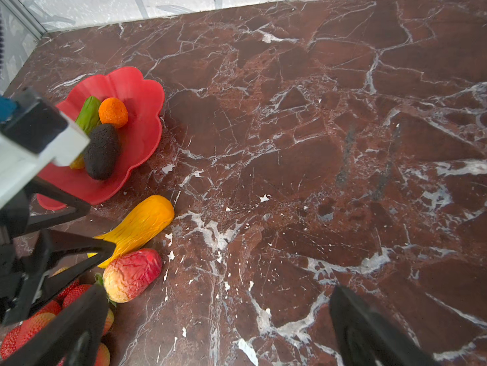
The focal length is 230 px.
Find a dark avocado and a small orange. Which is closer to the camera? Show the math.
Dark avocado: at (102, 151), depth ≈ 35.6 cm
Small orange: at (113, 113), depth ≈ 39.1 cm
Compare the depths: 35.6 < 39.1
Closer to the camera: dark avocado
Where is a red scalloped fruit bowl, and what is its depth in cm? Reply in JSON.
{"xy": [124, 85], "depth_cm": 42.2}
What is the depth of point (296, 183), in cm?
30.0
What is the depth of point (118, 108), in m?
0.398
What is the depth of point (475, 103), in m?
0.284
